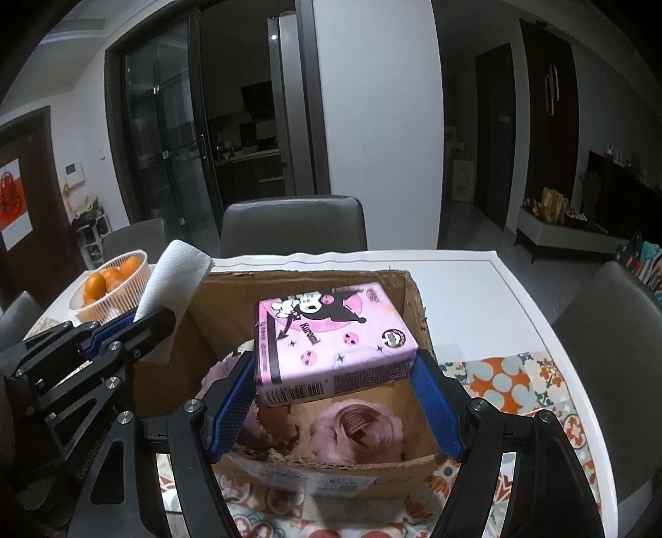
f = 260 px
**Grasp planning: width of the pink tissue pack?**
My estimate is 2.6 inches.

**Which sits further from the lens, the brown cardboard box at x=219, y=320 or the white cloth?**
Looks like the brown cardboard box.

